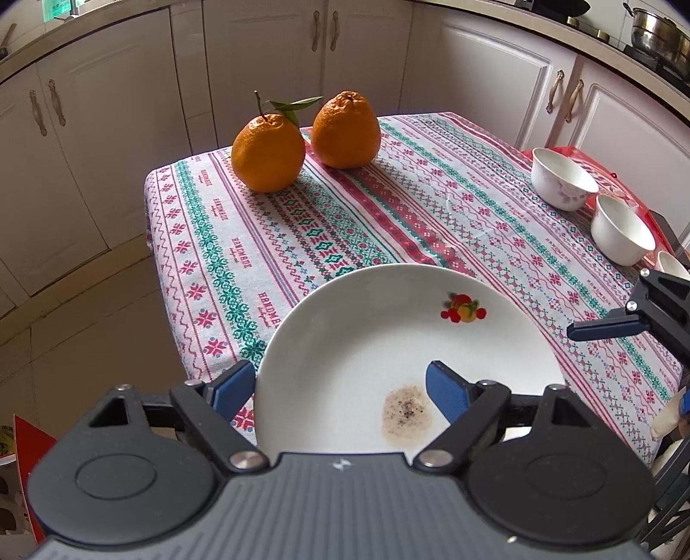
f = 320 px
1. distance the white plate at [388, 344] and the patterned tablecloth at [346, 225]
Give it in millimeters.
144 mm
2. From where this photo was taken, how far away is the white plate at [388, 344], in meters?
0.191 m
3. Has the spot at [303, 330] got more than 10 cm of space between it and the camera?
Yes
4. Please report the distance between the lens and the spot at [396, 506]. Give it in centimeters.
4.7 cm
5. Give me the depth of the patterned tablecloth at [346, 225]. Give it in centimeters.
29.8 cm
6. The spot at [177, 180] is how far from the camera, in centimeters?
32.9 cm
